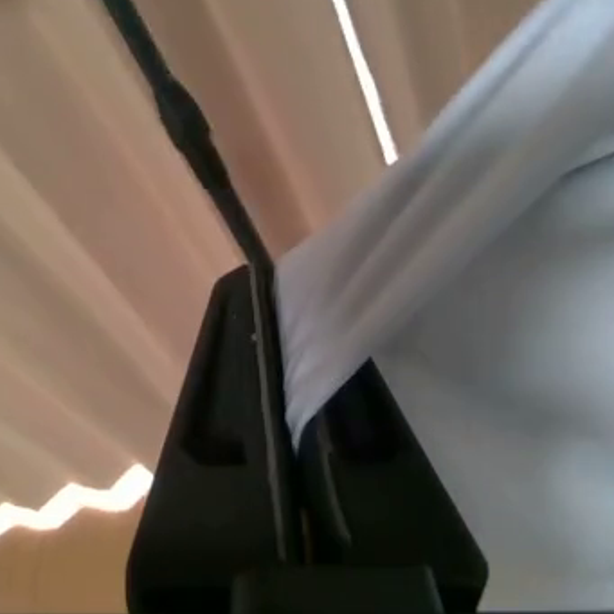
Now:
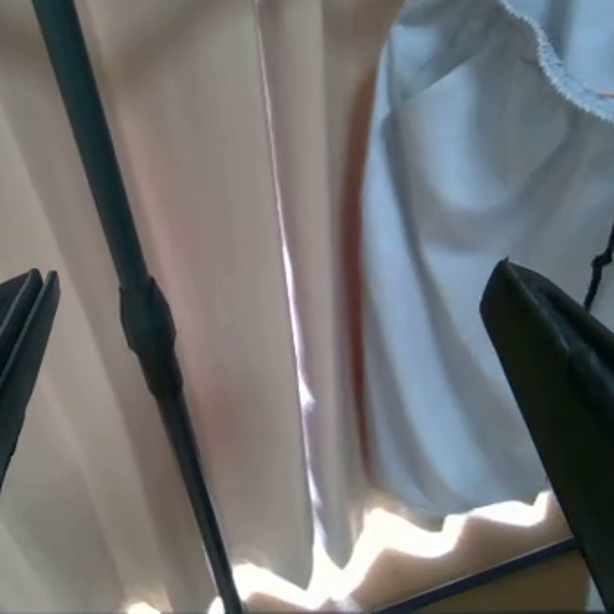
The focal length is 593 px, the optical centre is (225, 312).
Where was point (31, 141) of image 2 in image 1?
out of view
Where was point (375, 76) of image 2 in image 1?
out of view
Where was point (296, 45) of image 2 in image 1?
out of view
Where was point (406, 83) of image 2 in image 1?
out of view
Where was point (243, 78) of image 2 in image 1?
out of view
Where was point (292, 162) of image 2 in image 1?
out of view
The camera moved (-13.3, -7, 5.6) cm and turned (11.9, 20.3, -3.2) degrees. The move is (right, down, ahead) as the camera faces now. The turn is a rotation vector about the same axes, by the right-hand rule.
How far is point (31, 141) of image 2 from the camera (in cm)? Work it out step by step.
In image 1: out of view, so can't triangulate
Depth by eye ≈ 48.4 cm
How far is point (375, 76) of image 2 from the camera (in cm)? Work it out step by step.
In image 1: out of view, so can't triangulate
Depth by eye ≈ 54.3 cm
